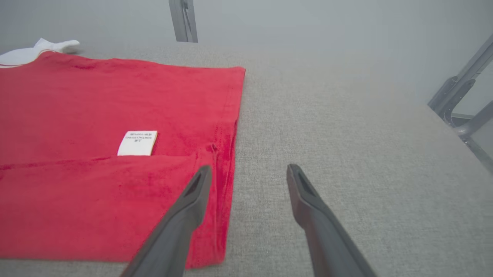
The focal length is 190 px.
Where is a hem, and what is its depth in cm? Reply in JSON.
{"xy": [231, 126], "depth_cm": 18.3}
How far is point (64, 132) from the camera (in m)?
0.171
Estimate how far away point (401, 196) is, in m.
0.160
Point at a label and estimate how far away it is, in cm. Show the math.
Pixel: (138, 142)
Edge pixels: (121, 143), (154, 143)
Size in the image = 154 - 121 = 33 px
Real size ≈ 2.8 cm
Depth = focal length × real size / size in the image = 190 × 2.8 / 33 = 16.1 cm
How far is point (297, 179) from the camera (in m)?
0.092
